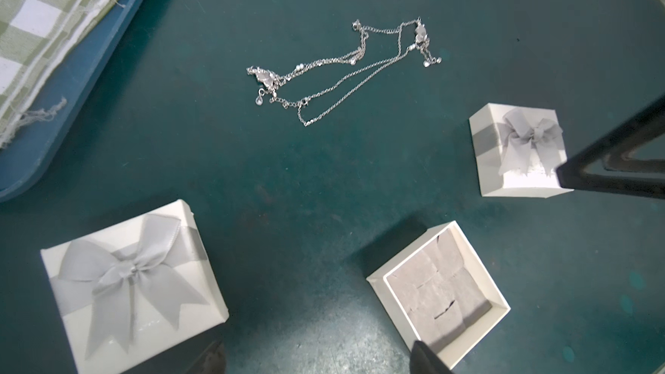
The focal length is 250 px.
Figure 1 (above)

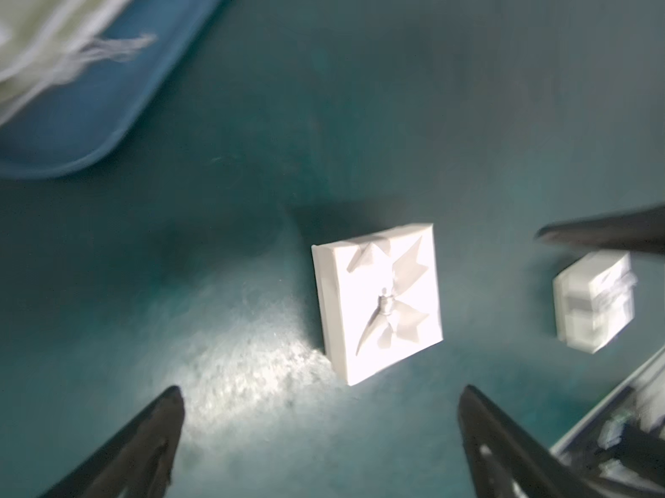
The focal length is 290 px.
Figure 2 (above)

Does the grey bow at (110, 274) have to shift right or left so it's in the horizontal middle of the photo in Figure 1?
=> right
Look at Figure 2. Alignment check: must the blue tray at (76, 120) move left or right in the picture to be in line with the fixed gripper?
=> right
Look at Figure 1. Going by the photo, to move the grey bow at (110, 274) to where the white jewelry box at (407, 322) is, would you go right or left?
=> right
